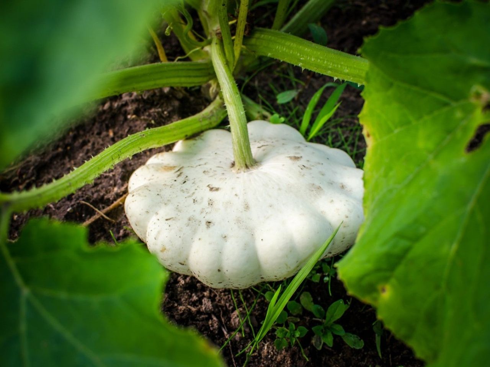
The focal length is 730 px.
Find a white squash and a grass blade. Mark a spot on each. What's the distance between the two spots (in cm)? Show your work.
White squash: at (244, 206), depth ≈ 53.8 cm
Grass blade: at (289, 291), depth ≈ 52.6 cm
Difference in the image plane ≈ 6.9 cm
Depth difference = 53.8 - 52.6 = 1.2 cm
Total distance = √(difference in the image plane² + depth difference²) = √(6.9² + 1.2²) = 7.0 cm
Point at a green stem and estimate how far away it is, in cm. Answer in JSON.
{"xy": [232, 108], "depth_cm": 57.0}
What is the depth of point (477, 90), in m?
0.414
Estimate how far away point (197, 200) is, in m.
0.550
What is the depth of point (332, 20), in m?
0.766
